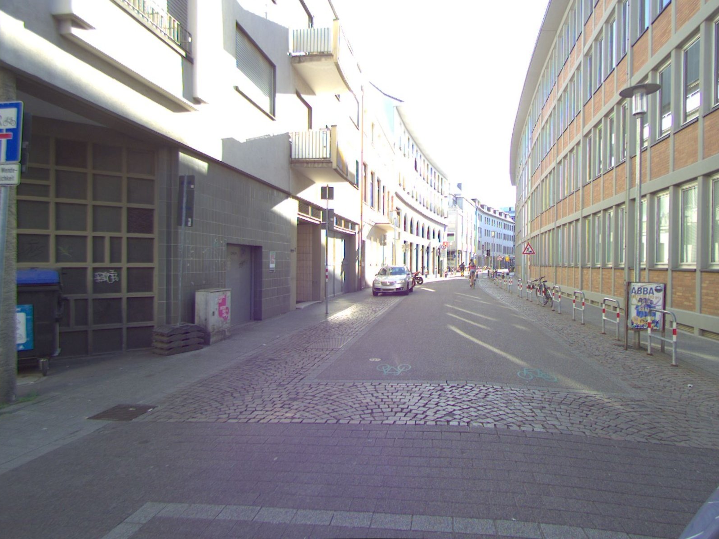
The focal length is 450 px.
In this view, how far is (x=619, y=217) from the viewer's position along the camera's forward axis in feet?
46.8

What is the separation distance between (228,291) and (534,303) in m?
11.4

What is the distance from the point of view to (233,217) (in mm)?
10300

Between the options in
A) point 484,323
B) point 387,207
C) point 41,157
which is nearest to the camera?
point 41,157

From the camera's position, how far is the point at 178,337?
7790mm

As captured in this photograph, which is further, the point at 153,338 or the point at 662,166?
the point at 662,166

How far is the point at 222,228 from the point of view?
32.2ft

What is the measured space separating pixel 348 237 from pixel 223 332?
1522cm

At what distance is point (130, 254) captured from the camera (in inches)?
312

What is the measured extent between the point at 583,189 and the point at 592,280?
147 inches

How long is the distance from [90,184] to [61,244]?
1046mm

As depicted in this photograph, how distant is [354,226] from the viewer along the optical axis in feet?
78.1

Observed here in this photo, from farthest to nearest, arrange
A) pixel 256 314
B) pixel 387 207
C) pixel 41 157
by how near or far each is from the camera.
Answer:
pixel 387 207, pixel 256 314, pixel 41 157

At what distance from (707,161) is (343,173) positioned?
9473 millimetres

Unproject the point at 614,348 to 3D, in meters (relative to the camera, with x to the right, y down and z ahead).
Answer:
(4.74, 1.41, 8.12)

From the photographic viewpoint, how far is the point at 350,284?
24.0m

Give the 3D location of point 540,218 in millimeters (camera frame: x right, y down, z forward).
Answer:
(12000, -3293, 29090)

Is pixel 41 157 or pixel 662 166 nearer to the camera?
pixel 41 157

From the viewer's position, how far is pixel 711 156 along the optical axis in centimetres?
907

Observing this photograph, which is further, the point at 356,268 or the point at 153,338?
the point at 356,268

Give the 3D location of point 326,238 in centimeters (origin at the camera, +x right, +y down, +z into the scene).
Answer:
(-141, -129, 1960)

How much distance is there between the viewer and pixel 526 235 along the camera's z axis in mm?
37592

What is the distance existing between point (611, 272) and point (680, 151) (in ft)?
17.9
